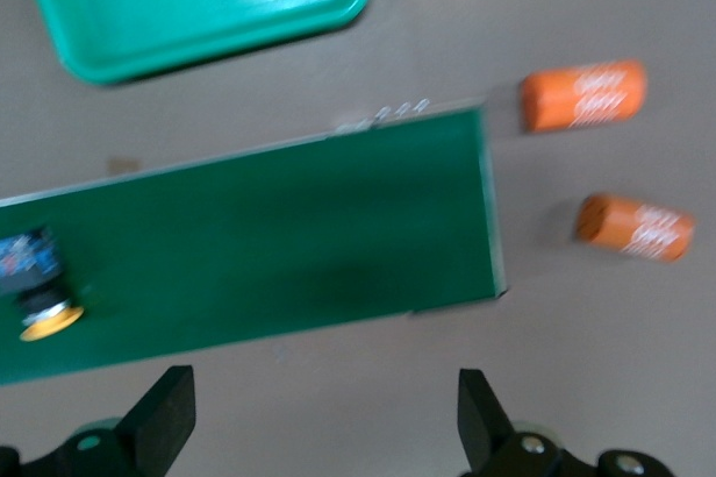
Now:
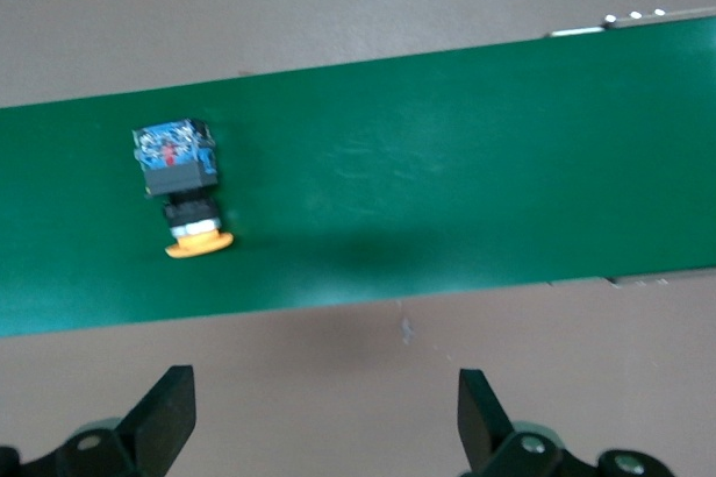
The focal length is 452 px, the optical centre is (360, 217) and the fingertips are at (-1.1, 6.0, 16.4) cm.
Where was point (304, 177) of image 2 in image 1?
[134, 259]
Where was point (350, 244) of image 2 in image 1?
[181, 307]
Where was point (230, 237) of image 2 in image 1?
[80, 312]
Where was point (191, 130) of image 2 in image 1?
[27, 241]
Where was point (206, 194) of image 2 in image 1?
[53, 284]
